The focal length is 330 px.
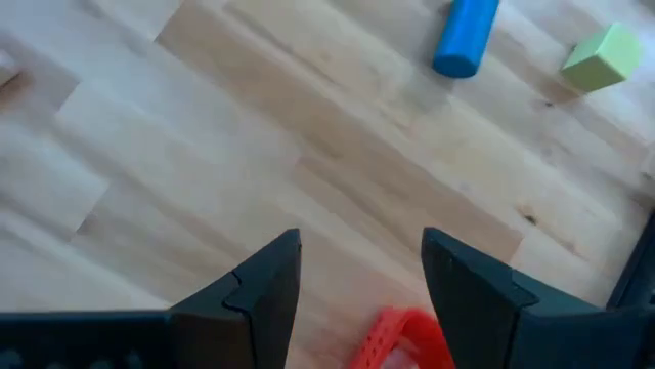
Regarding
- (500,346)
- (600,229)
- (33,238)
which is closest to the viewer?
(500,346)

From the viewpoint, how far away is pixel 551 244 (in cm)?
24.9

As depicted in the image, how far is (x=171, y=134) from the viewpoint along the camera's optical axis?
21.0 centimetres

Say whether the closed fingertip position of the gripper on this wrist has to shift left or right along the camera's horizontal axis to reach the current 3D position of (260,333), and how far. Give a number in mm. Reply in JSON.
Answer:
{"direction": "left", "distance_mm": 26}

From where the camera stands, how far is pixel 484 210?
0.793ft

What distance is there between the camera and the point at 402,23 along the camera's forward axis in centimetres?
23.8

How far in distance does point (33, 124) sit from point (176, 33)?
10.1 cm

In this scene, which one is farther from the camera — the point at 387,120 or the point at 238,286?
the point at 387,120

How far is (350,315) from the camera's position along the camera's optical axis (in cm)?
22.3

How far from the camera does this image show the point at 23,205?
0.638 feet

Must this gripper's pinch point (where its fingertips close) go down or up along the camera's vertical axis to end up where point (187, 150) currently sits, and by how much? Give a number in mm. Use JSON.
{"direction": "up", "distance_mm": 41}

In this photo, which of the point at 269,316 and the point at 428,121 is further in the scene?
the point at 428,121

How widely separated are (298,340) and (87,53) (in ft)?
0.735

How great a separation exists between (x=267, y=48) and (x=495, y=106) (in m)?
0.170

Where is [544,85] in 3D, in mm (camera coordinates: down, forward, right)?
(-77, 255, 162)

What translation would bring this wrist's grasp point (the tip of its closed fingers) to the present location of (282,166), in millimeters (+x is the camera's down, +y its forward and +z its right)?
(-31, 111, -45)

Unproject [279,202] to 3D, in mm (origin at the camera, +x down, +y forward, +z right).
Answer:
(11, 219, -36)

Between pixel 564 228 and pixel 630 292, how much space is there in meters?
0.068

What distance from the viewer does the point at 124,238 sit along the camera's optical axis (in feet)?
0.664

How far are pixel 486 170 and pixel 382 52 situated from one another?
0.373 feet

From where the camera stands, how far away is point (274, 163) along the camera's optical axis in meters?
0.219

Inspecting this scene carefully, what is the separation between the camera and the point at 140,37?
210mm

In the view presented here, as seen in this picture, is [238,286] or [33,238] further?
[33,238]

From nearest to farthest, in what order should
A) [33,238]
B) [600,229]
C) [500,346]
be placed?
1. [500,346]
2. [33,238]
3. [600,229]

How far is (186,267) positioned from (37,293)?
84 mm

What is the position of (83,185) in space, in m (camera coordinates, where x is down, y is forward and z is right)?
(0.000, 0.200, -0.153)

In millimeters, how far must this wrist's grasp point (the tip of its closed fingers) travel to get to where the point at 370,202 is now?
120
